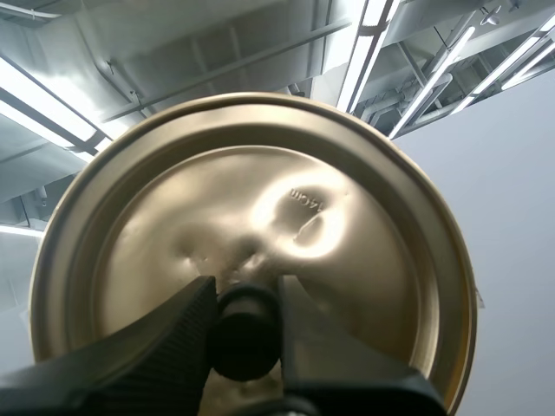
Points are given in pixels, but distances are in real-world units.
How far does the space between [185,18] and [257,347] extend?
1974 mm

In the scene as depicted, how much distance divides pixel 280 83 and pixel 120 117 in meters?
1.125

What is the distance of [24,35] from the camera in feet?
5.167

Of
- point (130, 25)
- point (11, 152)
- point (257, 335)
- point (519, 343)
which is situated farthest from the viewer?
point (11, 152)

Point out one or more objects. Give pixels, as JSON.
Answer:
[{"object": "round gold lid", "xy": [251, 217]}]

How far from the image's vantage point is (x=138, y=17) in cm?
165.3

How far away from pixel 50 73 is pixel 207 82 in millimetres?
863

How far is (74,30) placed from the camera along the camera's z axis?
63.94 inches

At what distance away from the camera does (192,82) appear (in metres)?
2.167

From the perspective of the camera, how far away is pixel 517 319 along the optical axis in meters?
0.428

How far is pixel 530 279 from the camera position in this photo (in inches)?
17.22

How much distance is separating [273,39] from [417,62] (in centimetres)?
148.5

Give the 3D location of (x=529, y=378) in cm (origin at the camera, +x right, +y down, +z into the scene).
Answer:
(30.4, 21.4, 41.4)

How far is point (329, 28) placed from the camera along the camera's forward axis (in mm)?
2060

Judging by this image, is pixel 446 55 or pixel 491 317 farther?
pixel 446 55

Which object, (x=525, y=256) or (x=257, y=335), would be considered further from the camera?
(x=525, y=256)

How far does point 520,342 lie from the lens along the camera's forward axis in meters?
0.422

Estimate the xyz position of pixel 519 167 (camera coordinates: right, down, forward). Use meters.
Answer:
(0.367, -0.060, 0.519)
